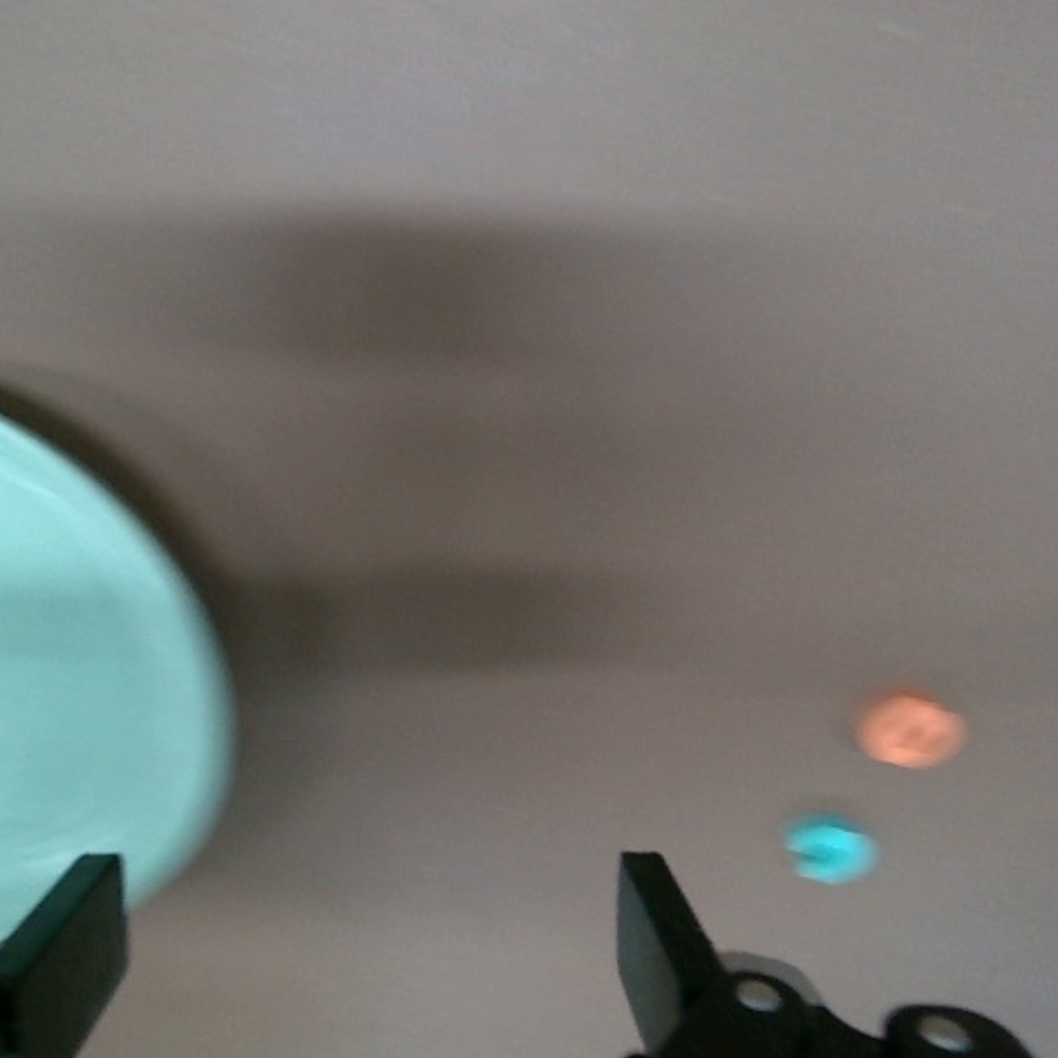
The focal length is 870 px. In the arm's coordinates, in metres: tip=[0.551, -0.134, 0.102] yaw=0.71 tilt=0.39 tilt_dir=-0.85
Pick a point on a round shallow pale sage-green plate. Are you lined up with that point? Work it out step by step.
Round shallow pale sage-green plate: pixel (43, 741)
Going straight down, the gripper lands at: (389, 590)
Offset right in the image: about -0.111 m
Offset up in the image: about -0.047 m
Image right, in the arm's axes = (cos(yaw), sin(yaw)) = (cos(0.71), sin(0.71)) = (0.758, 0.652)
Image up, in the arm's axes = (-sin(yaw), cos(yaw)) = (-0.652, 0.758)
Move = offset right * image right + offset up * image up = -0.111 * (0.758, 0.652) + (-0.047) * (-0.652, 0.758) = (-0.053, -0.108) m
New position = tip + move = (0.551, -0.134) + (-0.053, -0.108) = (0.498, -0.242) m
Distance to move = sqrt((-0.053)^2 + (-0.108)^2) = 0.120 m
Lined up (within 0.02 m)? 0.120 >= 0.02, so no
